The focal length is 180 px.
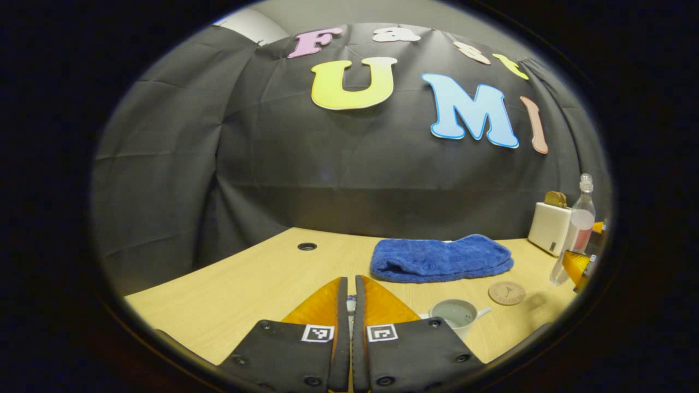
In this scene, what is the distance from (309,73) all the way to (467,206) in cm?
88.0

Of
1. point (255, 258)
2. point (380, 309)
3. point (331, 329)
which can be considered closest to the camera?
point (331, 329)

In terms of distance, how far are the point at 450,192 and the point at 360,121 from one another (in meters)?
0.41

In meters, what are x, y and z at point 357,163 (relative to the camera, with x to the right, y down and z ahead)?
(0.026, -0.142, 0.565)

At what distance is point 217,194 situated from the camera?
65.8 cm

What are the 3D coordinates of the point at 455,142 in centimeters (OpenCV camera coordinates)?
(35.1, -22.2, 47.8)

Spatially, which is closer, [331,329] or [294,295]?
[331,329]

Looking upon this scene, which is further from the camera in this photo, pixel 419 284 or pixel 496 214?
pixel 496 214

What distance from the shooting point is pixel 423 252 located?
1.234 ft

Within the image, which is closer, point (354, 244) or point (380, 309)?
point (380, 309)

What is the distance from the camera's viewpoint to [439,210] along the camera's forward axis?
52.7 centimetres

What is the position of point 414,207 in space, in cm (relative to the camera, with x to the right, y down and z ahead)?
(21.2, 2.2, 54.5)

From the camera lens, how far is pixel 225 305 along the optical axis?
18.0 centimetres

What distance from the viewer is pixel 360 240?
1.848 ft

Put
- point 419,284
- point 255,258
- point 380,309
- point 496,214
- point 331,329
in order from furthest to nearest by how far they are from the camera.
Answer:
1. point 496,214
2. point 255,258
3. point 419,284
4. point 380,309
5. point 331,329

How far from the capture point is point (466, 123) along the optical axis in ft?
1.49

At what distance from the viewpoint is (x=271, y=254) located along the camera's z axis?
0.42 metres

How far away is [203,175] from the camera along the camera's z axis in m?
0.57

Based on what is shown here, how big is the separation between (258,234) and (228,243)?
21.2 cm

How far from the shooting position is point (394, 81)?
49.8 cm

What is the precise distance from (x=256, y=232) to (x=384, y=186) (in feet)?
1.93

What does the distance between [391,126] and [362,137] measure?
0.11 meters

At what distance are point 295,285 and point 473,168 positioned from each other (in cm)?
63.2
